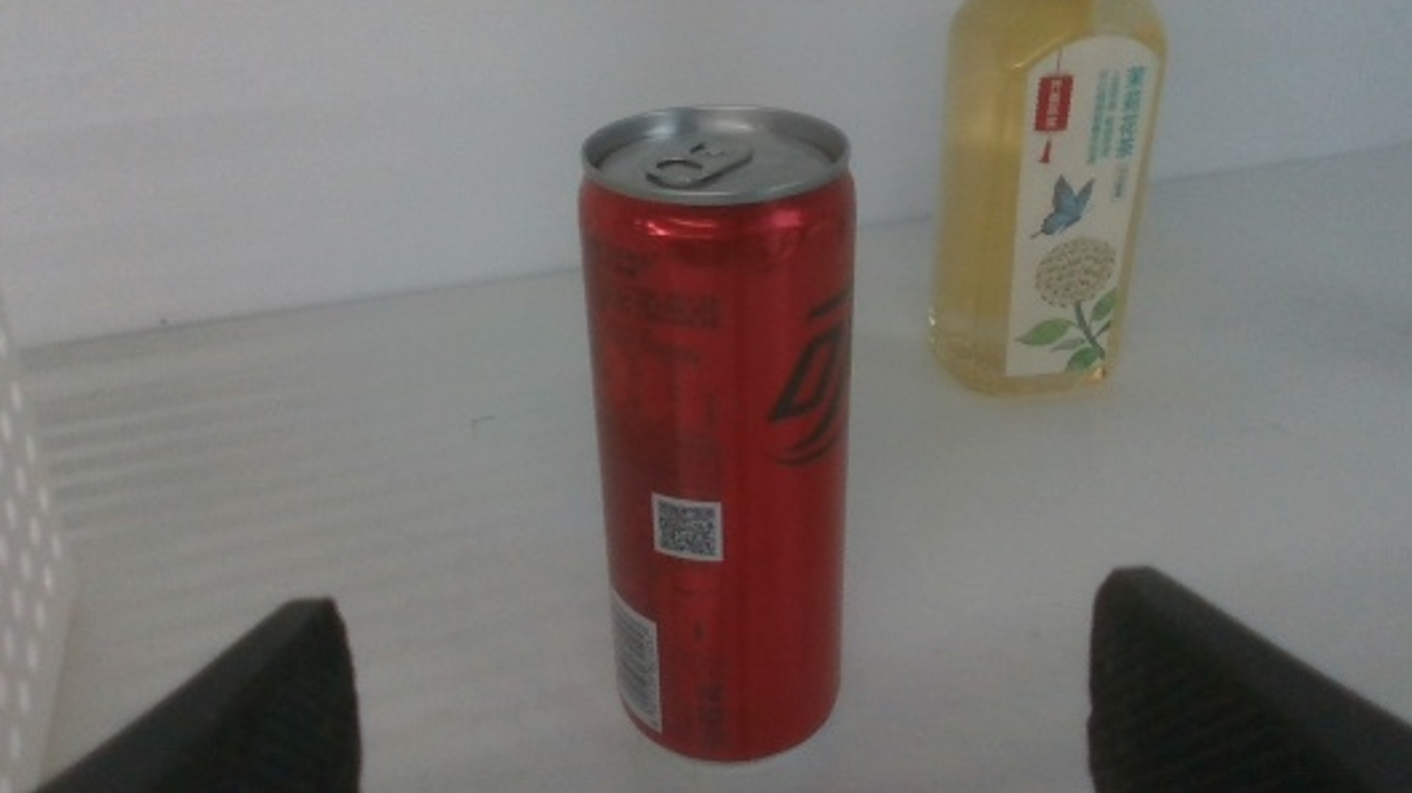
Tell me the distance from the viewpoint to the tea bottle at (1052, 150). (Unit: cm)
Around 38.7 cm.
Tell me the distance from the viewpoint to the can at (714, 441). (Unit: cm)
Around 23.2 cm.
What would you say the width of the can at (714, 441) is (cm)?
5.2 cm, roughly.
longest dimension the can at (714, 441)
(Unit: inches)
Best guess, 5.8 in.
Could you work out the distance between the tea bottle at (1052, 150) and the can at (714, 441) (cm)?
That's roughly 20.8 cm.
